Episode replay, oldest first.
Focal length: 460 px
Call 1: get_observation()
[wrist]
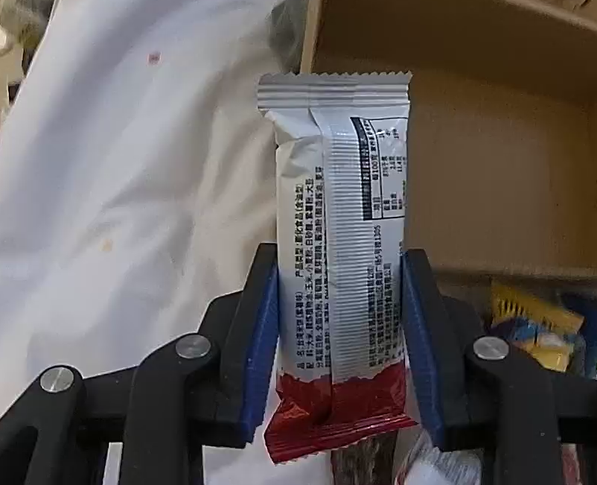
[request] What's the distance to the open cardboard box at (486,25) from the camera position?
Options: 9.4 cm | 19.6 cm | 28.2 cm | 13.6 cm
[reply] 28.2 cm
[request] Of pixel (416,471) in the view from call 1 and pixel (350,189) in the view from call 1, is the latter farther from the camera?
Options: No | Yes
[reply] No
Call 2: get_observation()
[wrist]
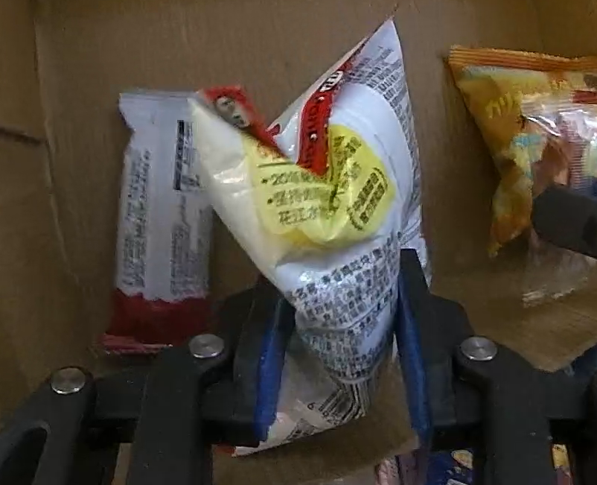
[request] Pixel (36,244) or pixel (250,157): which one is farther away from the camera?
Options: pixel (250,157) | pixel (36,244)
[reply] pixel (36,244)
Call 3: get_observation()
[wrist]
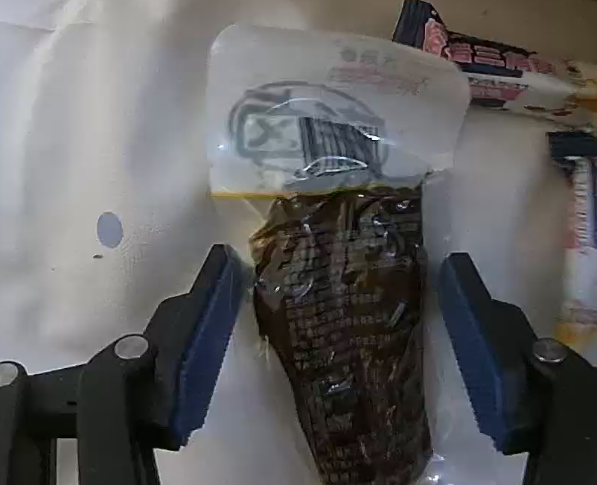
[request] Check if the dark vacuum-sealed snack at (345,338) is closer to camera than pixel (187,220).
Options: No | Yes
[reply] Yes
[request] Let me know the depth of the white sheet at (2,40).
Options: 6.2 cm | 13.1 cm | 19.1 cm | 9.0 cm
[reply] 13.1 cm
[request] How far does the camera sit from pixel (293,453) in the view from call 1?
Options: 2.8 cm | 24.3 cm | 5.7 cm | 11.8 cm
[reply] 11.8 cm
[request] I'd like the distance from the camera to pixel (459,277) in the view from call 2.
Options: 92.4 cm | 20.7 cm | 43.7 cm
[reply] 20.7 cm
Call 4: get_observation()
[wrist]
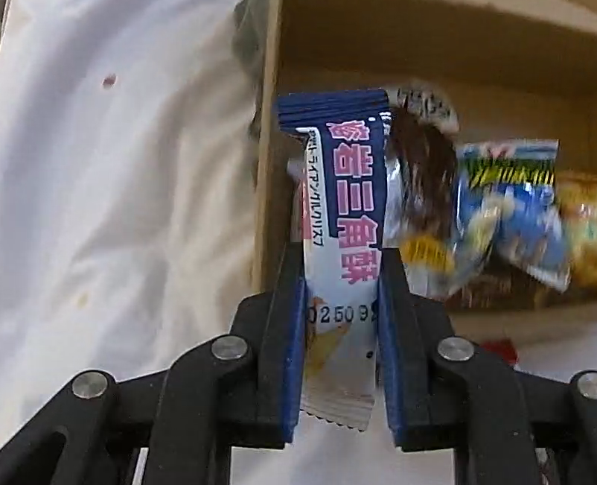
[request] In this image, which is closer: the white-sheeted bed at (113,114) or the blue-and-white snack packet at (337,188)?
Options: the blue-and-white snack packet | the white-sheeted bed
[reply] the blue-and-white snack packet
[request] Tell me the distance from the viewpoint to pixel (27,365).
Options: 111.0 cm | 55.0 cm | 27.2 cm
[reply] 27.2 cm
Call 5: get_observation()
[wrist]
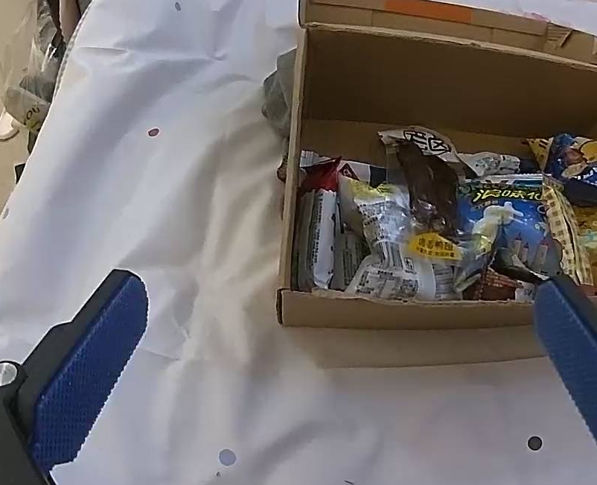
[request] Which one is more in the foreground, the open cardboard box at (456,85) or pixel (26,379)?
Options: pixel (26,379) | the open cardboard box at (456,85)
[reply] pixel (26,379)
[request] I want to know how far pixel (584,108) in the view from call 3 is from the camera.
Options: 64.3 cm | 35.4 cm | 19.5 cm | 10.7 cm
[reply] 10.7 cm
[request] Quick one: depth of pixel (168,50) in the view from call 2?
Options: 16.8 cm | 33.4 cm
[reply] 16.8 cm
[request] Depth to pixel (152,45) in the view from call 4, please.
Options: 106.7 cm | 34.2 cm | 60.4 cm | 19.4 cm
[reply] 34.2 cm
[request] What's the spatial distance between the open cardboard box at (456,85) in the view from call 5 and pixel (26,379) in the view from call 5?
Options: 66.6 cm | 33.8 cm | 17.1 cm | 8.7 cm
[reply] 33.8 cm
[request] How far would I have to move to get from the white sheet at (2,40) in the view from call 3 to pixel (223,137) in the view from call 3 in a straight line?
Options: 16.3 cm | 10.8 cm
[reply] 10.8 cm
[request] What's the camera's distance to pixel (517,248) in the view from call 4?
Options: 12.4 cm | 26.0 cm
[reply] 26.0 cm
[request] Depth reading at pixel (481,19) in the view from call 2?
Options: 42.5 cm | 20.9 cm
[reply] 20.9 cm
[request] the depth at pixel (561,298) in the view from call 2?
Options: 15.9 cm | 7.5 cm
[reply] 15.9 cm
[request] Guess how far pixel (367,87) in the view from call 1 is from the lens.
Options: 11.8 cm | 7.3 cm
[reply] 11.8 cm
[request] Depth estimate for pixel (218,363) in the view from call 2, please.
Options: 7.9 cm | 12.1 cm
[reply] 7.9 cm
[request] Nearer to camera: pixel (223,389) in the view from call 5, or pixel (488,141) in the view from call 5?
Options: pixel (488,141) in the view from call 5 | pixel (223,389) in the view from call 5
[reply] pixel (223,389) in the view from call 5
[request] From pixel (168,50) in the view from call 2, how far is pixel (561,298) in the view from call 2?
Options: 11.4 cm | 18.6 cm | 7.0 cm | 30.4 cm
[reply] 18.6 cm
